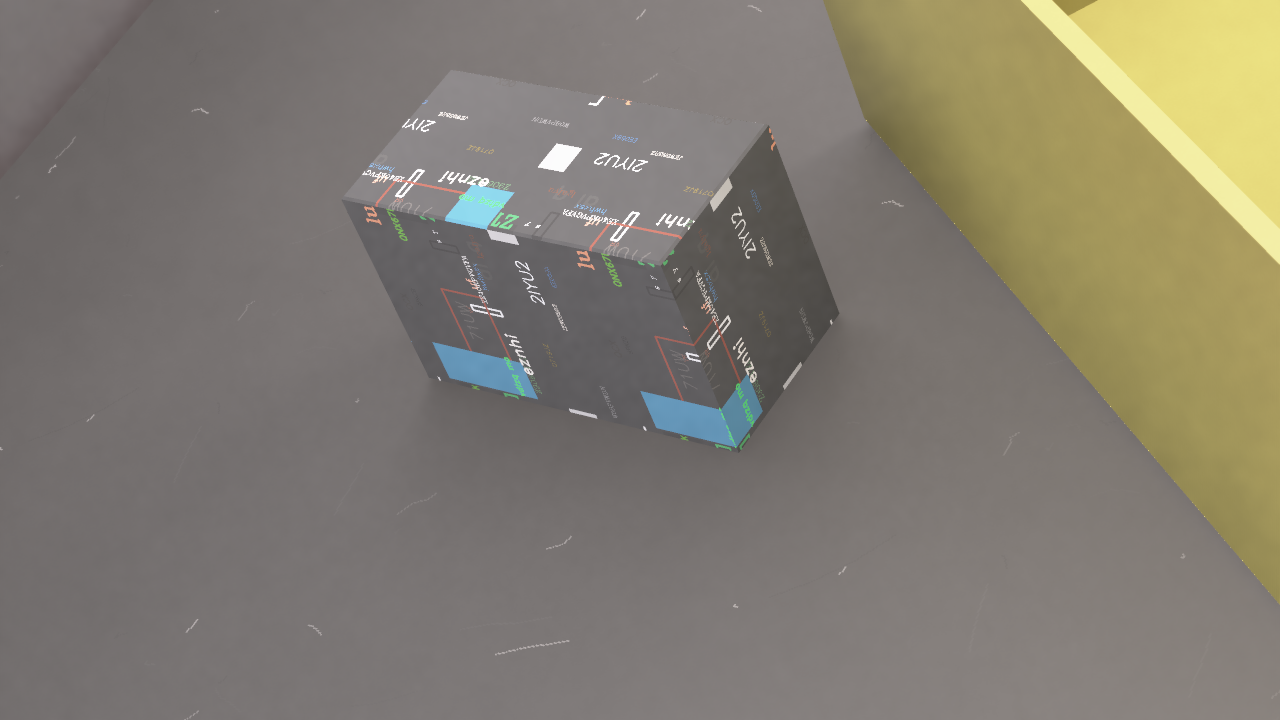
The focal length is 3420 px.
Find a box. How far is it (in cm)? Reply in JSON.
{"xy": [596, 255], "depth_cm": 98.5}
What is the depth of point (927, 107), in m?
1.015
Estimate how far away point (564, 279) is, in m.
1.004
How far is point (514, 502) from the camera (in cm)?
103.7
